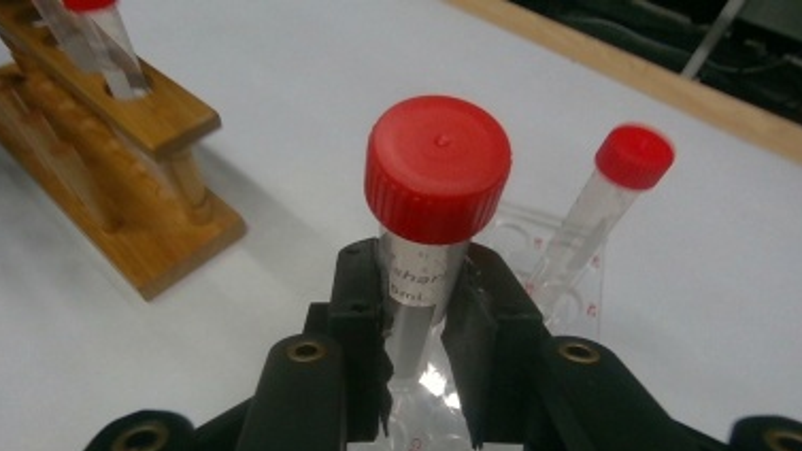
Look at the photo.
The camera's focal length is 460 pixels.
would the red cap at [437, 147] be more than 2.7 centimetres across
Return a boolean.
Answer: False
